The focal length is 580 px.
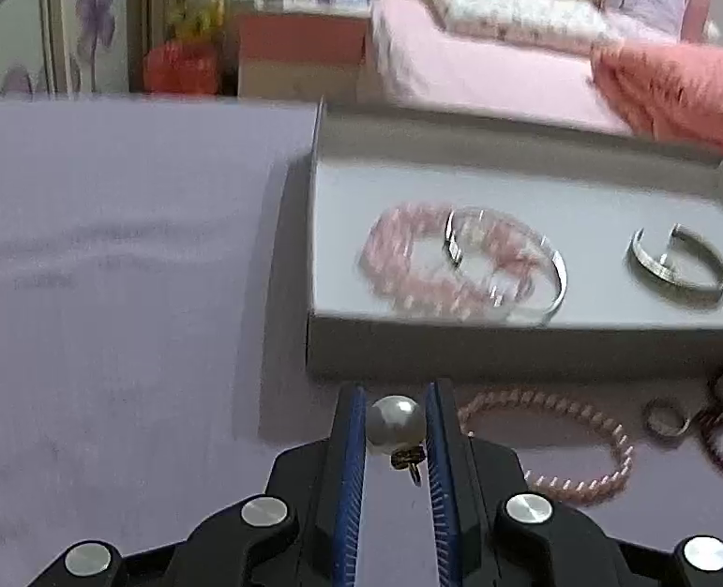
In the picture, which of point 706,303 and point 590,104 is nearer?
point 706,303

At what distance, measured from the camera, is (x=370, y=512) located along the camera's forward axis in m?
0.182

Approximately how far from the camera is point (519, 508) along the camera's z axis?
75mm

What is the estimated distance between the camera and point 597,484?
0.192 metres

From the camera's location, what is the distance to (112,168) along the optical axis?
330 mm

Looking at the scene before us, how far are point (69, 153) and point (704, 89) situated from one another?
1.288m

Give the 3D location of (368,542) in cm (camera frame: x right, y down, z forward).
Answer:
(0.1, 8.0, 17.4)

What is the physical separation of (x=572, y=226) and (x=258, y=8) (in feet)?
5.757

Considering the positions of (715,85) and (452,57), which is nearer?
(715,85)

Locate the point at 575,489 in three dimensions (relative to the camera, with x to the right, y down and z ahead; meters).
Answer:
(0.076, 0.072, 0.191)

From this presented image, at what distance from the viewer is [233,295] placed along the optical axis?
256 millimetres

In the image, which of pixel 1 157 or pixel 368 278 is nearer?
pixel 368 278

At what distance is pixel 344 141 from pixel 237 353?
186mm

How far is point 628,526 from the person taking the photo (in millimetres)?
182

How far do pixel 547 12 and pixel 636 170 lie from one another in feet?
5.596

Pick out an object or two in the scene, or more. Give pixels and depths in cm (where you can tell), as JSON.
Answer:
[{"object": "silver cuff", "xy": [679, 261], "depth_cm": 31.8}, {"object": "white pearl earring", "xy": [395, 422], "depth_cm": 12.1}, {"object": "small ring", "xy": [665, 420]}, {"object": "clear bangle", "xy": [515, 270]}, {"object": "grey tray", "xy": [585, 345], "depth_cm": 21.8}, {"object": "pink bed", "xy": [491, 59], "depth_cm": 155.2}]

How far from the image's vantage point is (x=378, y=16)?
5.897ft

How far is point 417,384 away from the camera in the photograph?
0.748 feet
